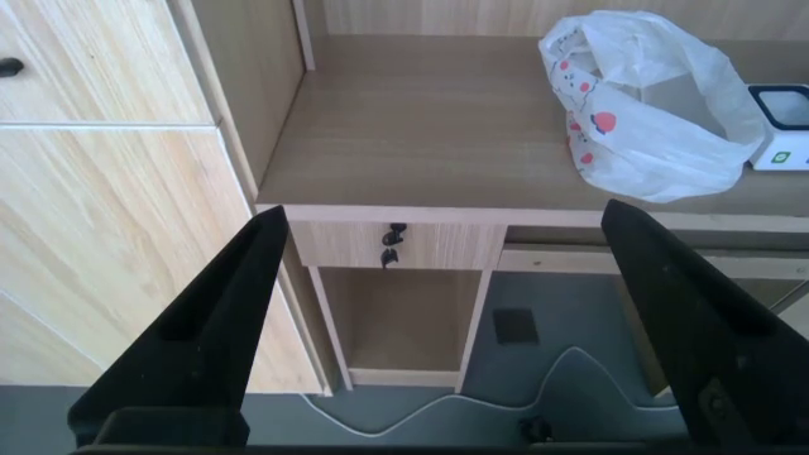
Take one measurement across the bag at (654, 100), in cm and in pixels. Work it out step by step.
Physical size: about 23.1 cm
Edge pixels: (567, 128), (738, 75)
Apparent size = sqrt((738 - 567)^2 + (128 - 75)^2) = 179 px
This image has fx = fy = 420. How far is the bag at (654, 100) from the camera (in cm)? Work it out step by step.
Depth = focal length * physical size / apparent size = 420 * 23.1 / 179 = 54.2 cm
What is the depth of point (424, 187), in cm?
49.0
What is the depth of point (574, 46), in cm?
53.6
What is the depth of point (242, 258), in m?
0.102
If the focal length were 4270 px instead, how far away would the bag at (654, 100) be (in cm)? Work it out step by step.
Depth = focal length * physical size / apparent size = 4270 * 23.1 / 179 = 551.0 cm
